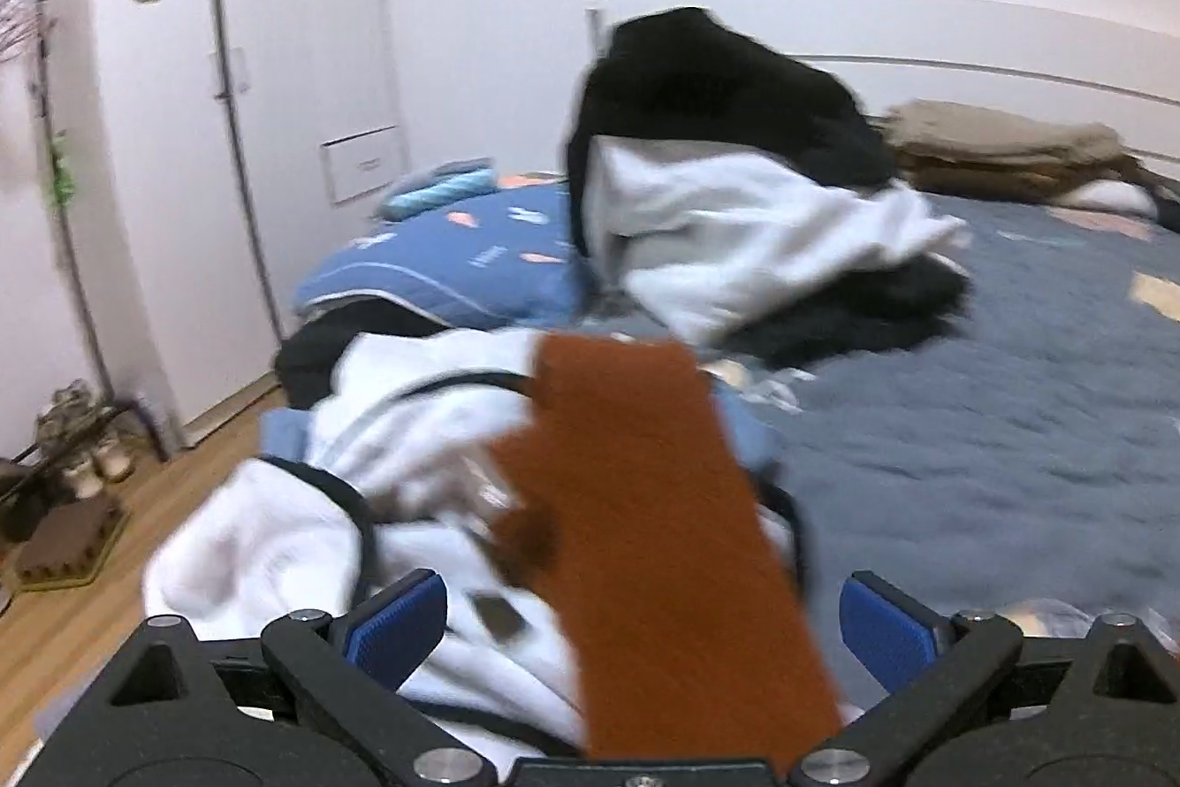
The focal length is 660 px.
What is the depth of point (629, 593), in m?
0.261
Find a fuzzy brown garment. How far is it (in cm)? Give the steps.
Location: (633, 528)
Edges: (548, 602), (757, 515)
Apparent size = √((757 − 548)² + (602 − 515)²) = 226 px
Physical size ≈ 9.7 cm
Depth = focal length × physical size / apparent size = 660 × 9.7 / 226 = 28.3 cm
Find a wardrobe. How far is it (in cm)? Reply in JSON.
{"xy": [220, 45], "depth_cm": 131.0}
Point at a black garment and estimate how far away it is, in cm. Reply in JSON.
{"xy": [672, 77], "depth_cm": 60.4}
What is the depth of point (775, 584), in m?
0.261
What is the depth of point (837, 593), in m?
0.360
